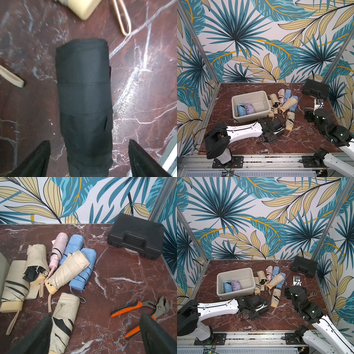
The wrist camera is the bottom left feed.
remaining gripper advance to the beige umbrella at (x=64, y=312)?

14.6 cm.

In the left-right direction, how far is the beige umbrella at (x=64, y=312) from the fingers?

Left by 9.6 cm.

